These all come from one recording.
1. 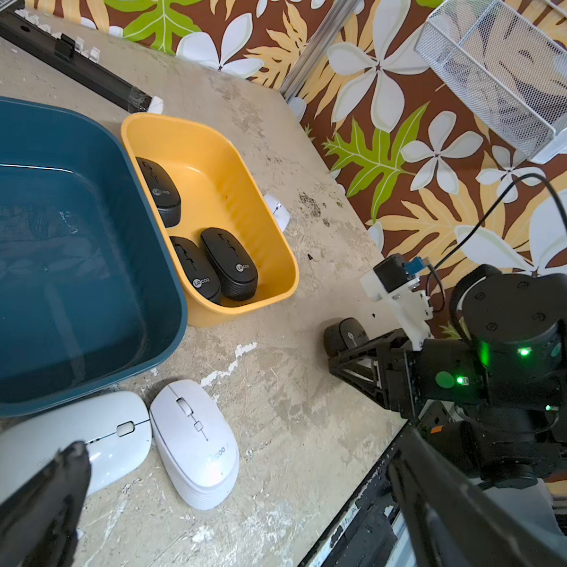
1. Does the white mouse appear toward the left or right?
left
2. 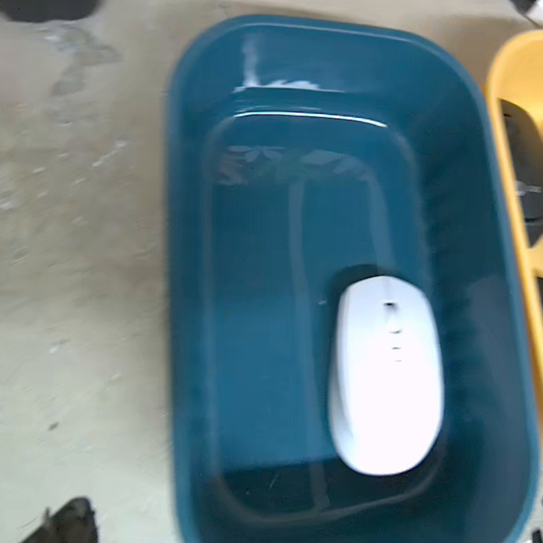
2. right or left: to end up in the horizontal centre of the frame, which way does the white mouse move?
left
